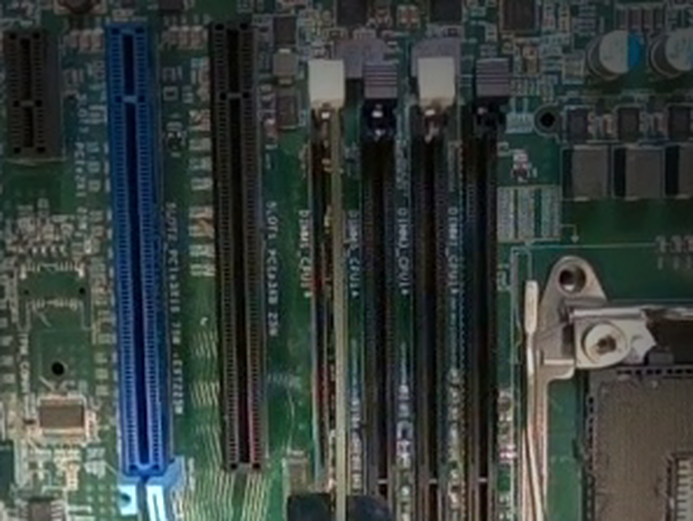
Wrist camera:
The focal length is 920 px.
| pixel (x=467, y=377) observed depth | 19.1 cm |
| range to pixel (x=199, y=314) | 18.9 cm |
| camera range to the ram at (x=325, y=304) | 18.9 cm |
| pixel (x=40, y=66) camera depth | 17.8 cm |
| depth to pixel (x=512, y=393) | 19.3 cm |
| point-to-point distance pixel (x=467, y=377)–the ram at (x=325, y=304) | 3.3 cm |
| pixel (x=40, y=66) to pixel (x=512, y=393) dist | 11.6 cm |
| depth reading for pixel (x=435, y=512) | 19.3 cm |
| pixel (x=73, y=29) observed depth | 18.3 cm |
